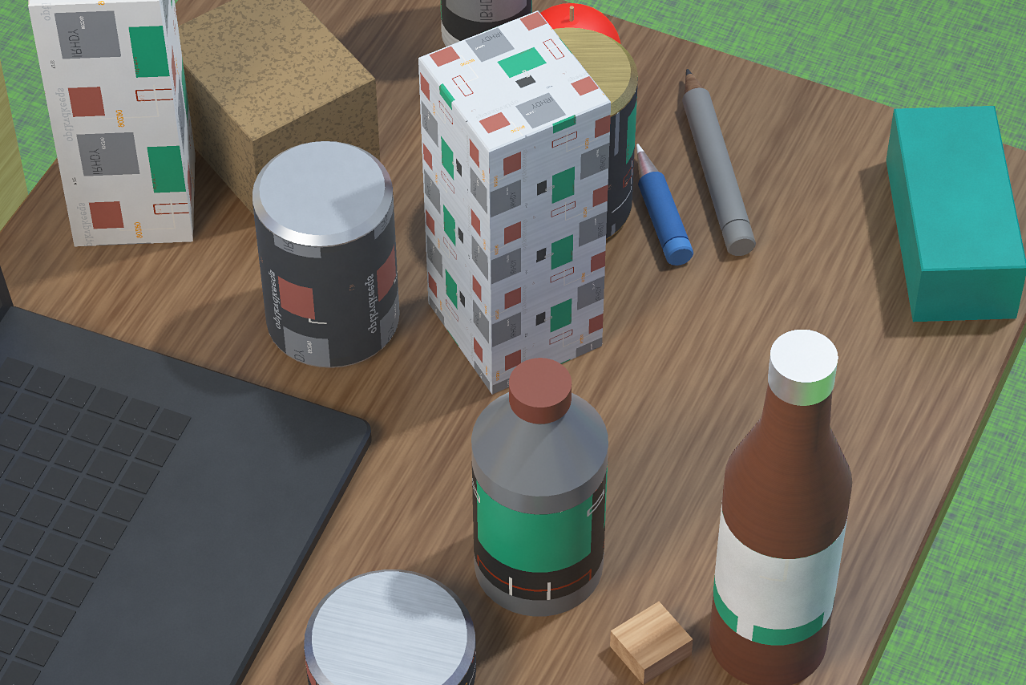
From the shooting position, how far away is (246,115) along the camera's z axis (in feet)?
5.079

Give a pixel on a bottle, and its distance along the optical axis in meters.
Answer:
(782, 524), 1.289 meters

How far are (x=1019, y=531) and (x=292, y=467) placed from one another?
128.2 centimetres

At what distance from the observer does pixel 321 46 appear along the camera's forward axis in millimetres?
1582

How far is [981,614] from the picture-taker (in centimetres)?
254.5

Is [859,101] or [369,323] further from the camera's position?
[859,101]

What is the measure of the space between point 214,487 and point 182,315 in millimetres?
130

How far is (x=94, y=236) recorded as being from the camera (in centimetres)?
157.5

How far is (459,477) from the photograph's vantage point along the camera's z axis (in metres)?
1.480

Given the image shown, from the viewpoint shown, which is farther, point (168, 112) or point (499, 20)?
point (499, 20)

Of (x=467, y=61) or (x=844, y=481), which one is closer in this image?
(x=844, y=481)

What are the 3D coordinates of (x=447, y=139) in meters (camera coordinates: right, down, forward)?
(-0.033, -0.103, 1.411)

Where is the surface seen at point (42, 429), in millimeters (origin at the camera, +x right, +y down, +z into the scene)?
(-251, 46, 1486)

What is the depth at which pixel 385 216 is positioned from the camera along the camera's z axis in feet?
4.780

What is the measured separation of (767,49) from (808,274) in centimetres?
146.0

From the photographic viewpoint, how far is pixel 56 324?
153.1 centimetres

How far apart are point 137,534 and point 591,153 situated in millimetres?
307

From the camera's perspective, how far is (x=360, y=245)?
145.1 centimetres
